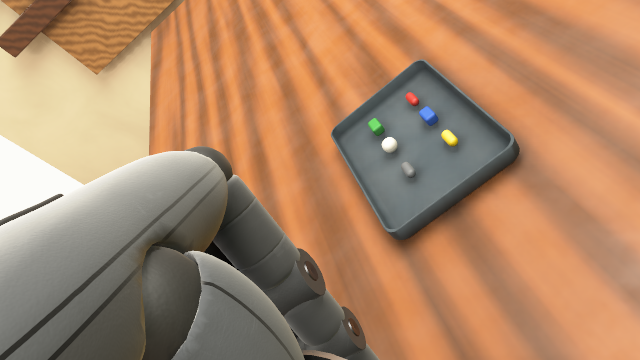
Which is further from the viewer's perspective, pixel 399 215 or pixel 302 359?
pixel 399 215

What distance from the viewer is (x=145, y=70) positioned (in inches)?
90.59

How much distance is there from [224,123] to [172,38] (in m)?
0.498

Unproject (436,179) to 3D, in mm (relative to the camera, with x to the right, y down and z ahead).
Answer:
(89, 0, 352)

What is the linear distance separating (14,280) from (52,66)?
2.496 m

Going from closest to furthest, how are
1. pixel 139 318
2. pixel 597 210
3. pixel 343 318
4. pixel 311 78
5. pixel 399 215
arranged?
1. pixel 139 318
2. pixel 343 318
3. pixel 597 210
4. pixel 399 215
5. pixel 311 78

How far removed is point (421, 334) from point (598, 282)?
0.346 feet

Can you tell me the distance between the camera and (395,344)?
299 millimetres

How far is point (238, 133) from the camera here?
58.9 centimetres

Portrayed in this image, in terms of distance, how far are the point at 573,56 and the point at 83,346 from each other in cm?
37.4

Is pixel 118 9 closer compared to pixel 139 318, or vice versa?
pixel 139 318

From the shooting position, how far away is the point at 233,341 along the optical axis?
85mm

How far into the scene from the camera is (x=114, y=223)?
81 mm

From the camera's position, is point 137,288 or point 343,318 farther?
point 343,318

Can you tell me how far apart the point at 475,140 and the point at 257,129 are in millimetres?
292

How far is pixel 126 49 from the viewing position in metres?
2.218

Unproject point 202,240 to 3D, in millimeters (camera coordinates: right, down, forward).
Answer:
(-27, 14, 108)

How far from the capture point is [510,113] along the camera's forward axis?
348mm

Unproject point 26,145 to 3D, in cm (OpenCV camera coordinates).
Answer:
(-149.8, -17.6, 235.6)

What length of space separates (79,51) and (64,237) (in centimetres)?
235.1

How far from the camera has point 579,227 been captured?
0.889 feet

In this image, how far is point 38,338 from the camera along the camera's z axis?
2.29 inches

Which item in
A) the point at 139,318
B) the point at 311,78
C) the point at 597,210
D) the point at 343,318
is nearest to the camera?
the point at 139,318
